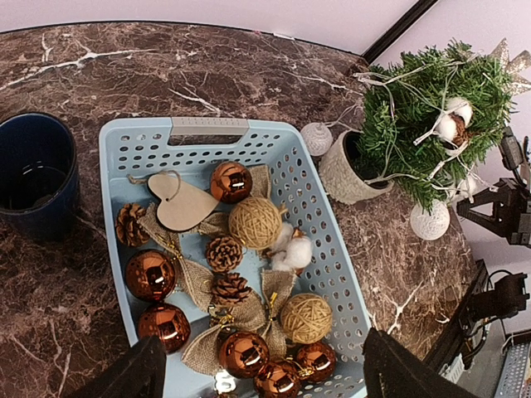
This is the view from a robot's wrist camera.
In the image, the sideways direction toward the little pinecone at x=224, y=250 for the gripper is left.
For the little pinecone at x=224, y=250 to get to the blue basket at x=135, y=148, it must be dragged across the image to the left.
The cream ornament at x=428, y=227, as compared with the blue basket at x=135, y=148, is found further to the right in the image.
